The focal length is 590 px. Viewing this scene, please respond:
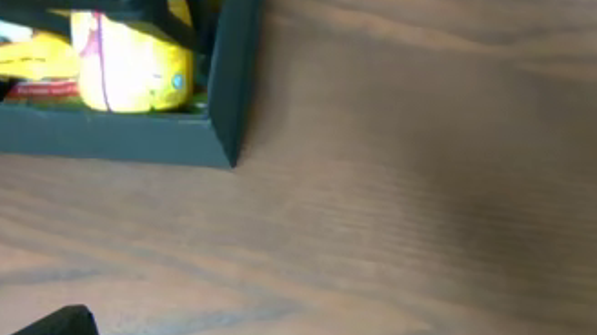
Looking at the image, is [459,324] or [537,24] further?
[537,24]

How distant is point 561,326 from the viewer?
0.330 meters

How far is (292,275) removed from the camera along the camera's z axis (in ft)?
1.136

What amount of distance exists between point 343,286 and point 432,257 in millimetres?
55

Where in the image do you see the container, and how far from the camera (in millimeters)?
(233, 64), 339 millimeters

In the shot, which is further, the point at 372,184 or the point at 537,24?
the point at 537,24

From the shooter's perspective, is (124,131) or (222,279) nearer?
(124,131)

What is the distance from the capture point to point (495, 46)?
38.7 centimetres

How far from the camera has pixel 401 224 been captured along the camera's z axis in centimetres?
35.3

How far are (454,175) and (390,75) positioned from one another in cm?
7.9

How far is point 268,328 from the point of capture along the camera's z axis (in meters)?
0.338

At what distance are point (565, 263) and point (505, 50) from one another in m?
0.146

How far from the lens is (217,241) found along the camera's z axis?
0.355 meters

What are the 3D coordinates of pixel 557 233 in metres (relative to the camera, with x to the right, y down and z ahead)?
(0.159, 0.041, 0.346)

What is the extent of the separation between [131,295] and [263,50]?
0.170m

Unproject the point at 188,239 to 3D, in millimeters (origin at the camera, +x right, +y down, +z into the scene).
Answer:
(-62, 41, 356)

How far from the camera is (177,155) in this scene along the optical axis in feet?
1.157

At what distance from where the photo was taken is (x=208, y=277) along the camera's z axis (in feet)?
1.143
